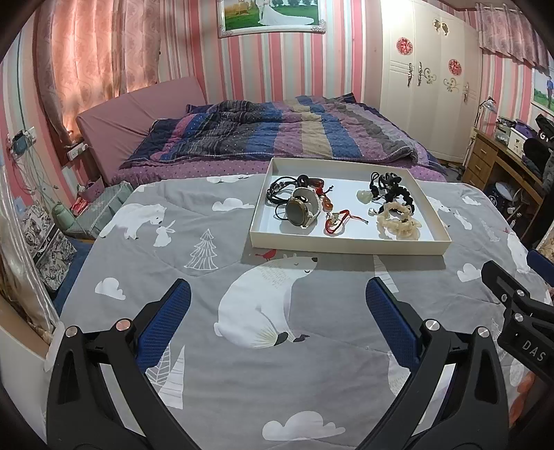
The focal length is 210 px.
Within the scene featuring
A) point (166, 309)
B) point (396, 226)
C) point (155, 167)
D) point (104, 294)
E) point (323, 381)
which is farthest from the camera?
point (155, 167)

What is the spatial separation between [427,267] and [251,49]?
2.927 m

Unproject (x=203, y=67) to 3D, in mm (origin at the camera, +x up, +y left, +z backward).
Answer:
(2069, 992, -2216)

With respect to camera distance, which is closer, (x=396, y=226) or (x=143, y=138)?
(x=396, y=226)

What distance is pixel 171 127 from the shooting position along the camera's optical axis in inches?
55.25

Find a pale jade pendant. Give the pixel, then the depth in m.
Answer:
(364, 196), 0.396 m

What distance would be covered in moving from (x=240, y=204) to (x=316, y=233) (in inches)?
6.08

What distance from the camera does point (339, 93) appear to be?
94.48 inches

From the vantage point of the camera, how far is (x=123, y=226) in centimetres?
35.9

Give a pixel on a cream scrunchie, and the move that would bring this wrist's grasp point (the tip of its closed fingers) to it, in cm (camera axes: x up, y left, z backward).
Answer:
(398, 224), offset (2.8, -20.8, -19.3)

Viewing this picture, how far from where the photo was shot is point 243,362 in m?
0.193

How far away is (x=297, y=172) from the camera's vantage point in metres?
0.468

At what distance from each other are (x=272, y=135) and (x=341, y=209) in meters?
1.060

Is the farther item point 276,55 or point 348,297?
point 276,55

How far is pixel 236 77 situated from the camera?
2.328 m

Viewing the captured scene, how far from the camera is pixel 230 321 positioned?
0.759 ft

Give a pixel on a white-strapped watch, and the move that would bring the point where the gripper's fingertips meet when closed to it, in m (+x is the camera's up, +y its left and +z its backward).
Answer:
(302, 209), offset (0.053, -0.040, -0.195)

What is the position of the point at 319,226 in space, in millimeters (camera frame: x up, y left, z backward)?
(-9, -71, -348)

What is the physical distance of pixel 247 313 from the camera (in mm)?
239

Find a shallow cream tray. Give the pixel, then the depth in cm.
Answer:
[346,243], 28.7 cm

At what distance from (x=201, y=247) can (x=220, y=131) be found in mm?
1343

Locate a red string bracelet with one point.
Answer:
[337, 222]

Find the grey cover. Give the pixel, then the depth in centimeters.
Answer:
[207, 263], 29.7 centimeters
